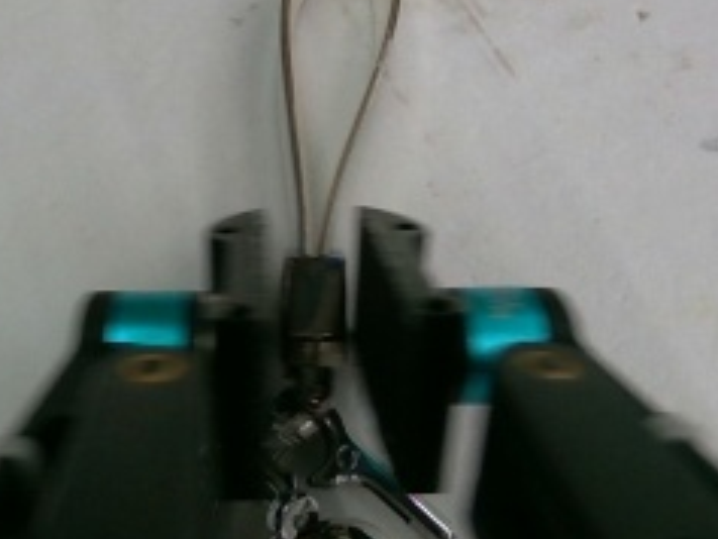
The surface at (368, 328) has a depth from the camera of 9.2 cm.
Between the surface at (31, 264) and the surface at (528, 62), the nearer to the camera turns out to be the surface at (31, 264).
The distance between the lens and the surface at (716, 386) is 11.6 cm.
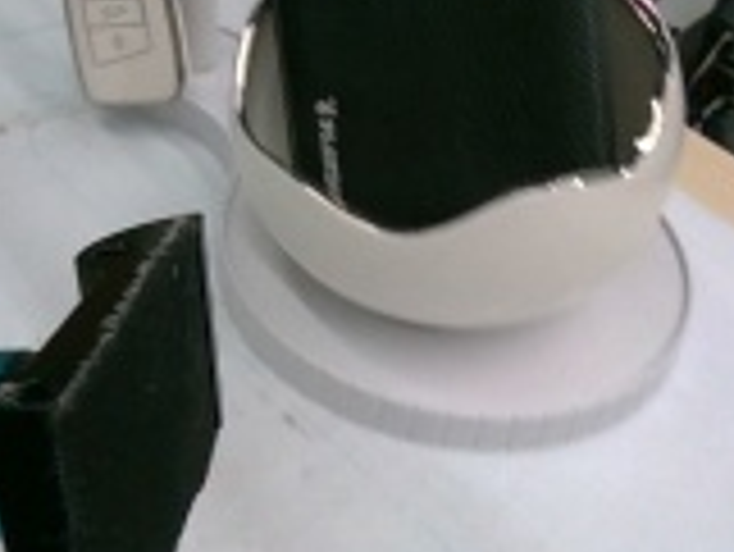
The surface at (690, 536) has a depth from the camera of 28.2 cm.
Between the surface at (599, 453) and the surface at (98, 134), the nearer to the camera turns out to be the surface at (599, 453).
The distance between the lens and the wallet at (444, 6) is 27.9 cm.
